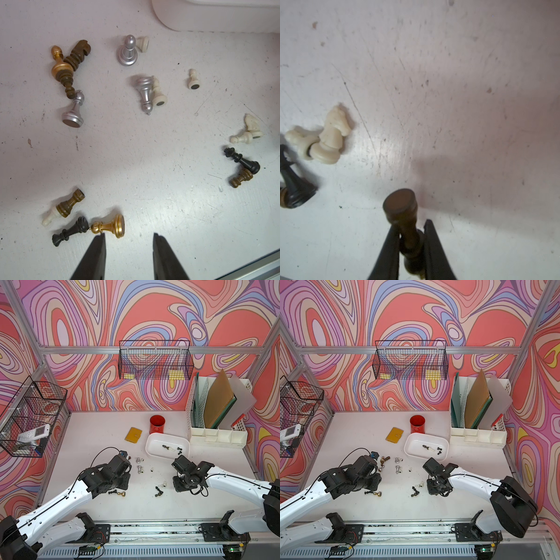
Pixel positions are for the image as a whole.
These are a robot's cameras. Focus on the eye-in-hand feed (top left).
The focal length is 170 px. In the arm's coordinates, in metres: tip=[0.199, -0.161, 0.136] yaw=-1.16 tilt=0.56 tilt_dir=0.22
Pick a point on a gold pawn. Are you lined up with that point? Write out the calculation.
Gold pawn: pixel (111, 227)
Going straight down, the gripper lands at: (116, 198)
Offset right in the image ~ -0.007 m
Offset up in the image ~ -0.028 m
Image right, in the arm's axes = (cos(yaw), sin(yaw)) = (cos(-1.16), sin(-1.16)) = (0.399, -0.917)
Image up, in the arm's axes = (-sin(yaw), cos(yaw)) = (0.917, 0.399)
Move = offset right * image right + offset up * image up = -0.007 * (0.399, -0.917) + (-0.028) * (0.917, 0.399) = (-0.028, -0.005) m
Target = tip + move = (0.199, -0.161) + (-0.028, -0.005) = (0.171, -0.166) m
Distance to move = sqrt((-0.028)**2 + (-0.005)**2) = 0.028 m
Lined up (within 0.02 m)? 0.028 >= 0.02, so no
